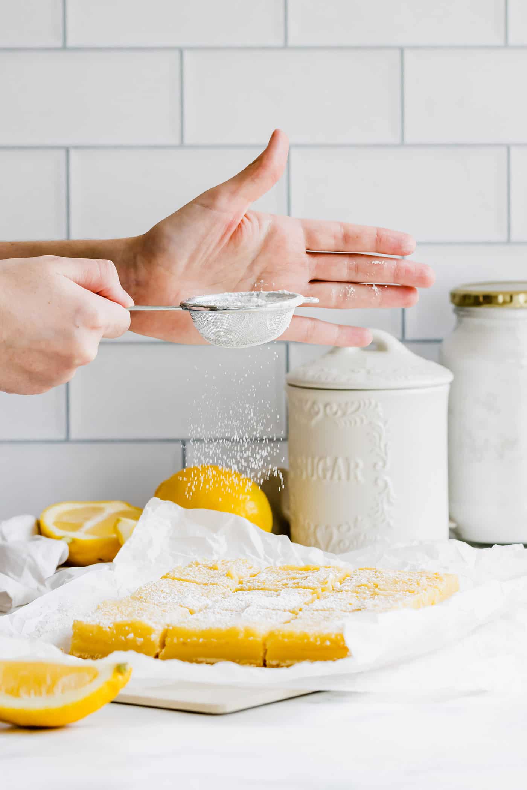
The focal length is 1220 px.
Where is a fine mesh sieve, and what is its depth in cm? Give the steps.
Position in the image: (239, 316)
Opposite edges: (130, 310), (317, 300)
Size in the image = sqrt((317 - 130)**2 + (310 - 300)**2) = 187 px
Actual size ~ 10.7 cm
Depth = focal length * actual size / size in the image = 1220 * 10.7 / 187 = 69.8 cm
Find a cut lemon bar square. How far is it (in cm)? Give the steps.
Position in the image: (222, 637)
Opposite edges: (163, 648), (291, 616)
Size in the image = sqrt((291 - 163)**2 + (648 - 616)**2) = 132 px
Actual size ~ 6.7 cm
Depth = focal length * actual size / size in the image = 1220 * 6.7 / 132 = 61.9 cm
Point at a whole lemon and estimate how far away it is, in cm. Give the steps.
Position in the image: (218, 493)
Opposite edges: (163, 480), (270, 507)
Size in the image = sqrt((270 - 163)**2 + (507 - 480)**2) = 110 px
Actual size ~ 7.5 cm
Depth = focal length * actual size / size in the image = 1220 * 7.5 / 110 = 83.2 cm
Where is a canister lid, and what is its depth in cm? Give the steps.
Position in the image: (370, 367)
Opposite edges: (288, 374), (445, 367)
Size in the image = sqrt((445 - 288)**2 + (374 - 367)**2) = 157 px
Actual size ~ 10.4 cm
Depth = focal length * actual size / size in the image = 1220 * 10.4 / 157 = 80.8 cm
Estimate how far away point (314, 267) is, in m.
0.815
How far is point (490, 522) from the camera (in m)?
0.846
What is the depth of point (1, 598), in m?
0.731
